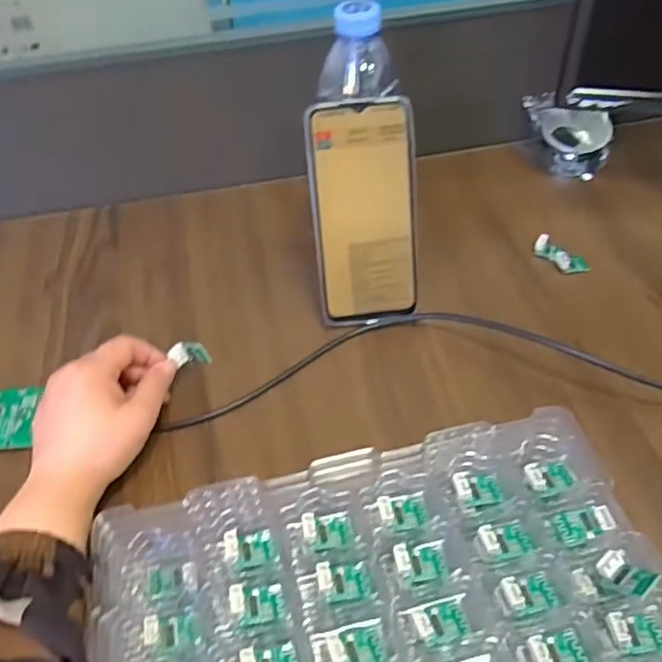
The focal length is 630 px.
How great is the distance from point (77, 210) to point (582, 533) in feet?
1.67

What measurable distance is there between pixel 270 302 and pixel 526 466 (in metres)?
0.25

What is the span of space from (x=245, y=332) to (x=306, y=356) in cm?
5.5

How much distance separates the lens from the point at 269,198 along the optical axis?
24.07 inches

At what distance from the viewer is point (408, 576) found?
325 mm

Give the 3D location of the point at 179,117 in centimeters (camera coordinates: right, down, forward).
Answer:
(-16.8, -23.7, 69.9)

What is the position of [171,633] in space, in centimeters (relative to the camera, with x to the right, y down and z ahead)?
(-8.0, 15.2, 31.7)

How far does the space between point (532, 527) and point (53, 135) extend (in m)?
0.60

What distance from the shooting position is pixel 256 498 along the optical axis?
0.35 m

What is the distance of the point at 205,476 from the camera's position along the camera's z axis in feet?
1.35

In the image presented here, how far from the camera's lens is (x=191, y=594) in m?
0.33

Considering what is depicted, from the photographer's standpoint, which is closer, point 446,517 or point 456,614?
point 456,614

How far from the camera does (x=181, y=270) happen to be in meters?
0.54

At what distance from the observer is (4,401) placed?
440mm

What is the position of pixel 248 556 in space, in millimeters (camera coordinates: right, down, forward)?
(-44, 120, 335)

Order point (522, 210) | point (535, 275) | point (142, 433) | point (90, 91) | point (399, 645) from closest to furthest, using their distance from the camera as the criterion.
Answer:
point (399, 645) → point (142, 433) → point (535, 275) → point (522, 210) → point (90, 91)

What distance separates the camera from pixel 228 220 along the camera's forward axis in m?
0.59

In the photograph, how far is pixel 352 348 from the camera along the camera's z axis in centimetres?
48.0

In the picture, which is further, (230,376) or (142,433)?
(230,376)

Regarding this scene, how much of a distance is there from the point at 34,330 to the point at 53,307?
0.03 m

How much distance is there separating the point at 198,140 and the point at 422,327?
1.254ft

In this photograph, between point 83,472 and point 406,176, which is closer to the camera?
point 83,472

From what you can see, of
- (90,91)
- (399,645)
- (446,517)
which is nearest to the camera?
(399,645)
